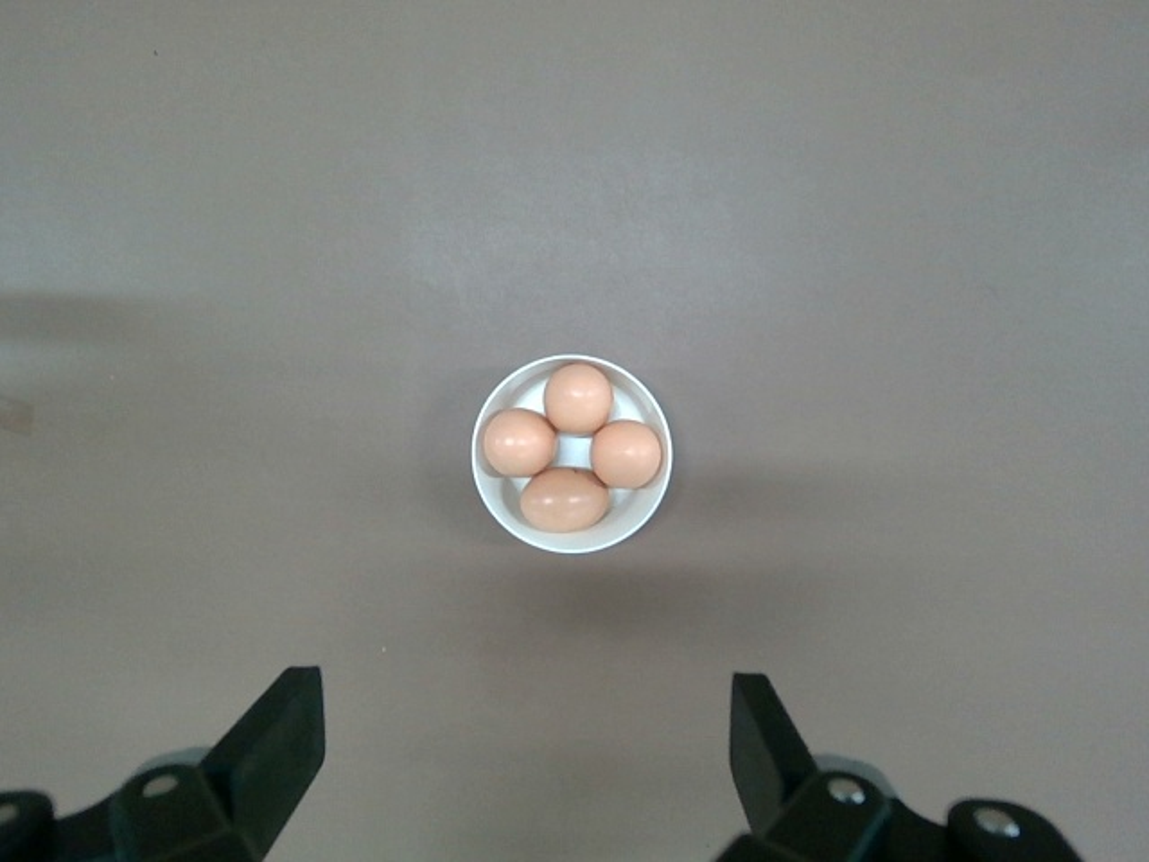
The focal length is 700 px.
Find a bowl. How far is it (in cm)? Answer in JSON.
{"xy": [632, 507], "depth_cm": 42.9}
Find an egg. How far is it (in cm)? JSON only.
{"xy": [577, 395], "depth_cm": 40.4}
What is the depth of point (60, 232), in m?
0.462
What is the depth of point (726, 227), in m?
0.439
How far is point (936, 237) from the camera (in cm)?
43.4
